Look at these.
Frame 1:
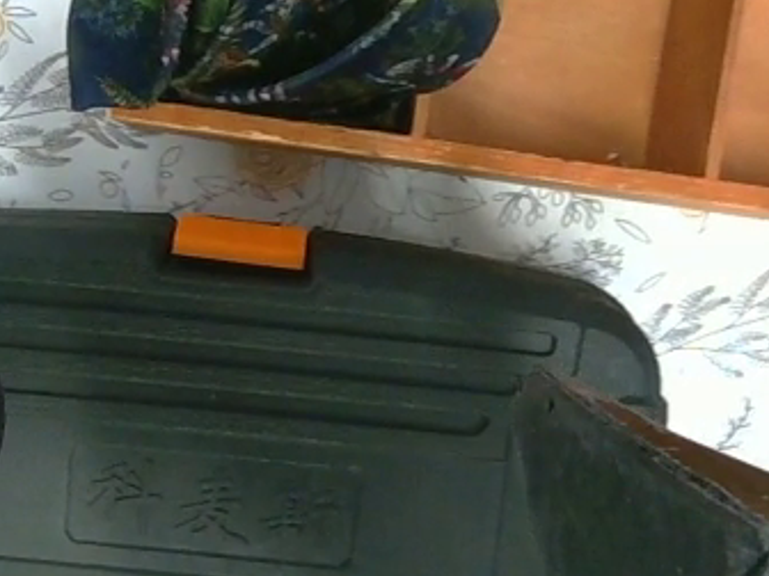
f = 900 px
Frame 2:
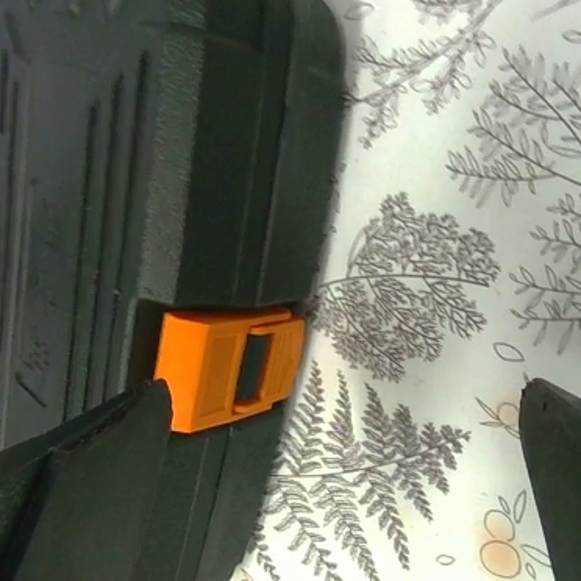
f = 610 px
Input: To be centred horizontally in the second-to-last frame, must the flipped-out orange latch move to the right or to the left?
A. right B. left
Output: A
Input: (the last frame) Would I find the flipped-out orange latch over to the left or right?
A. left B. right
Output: A
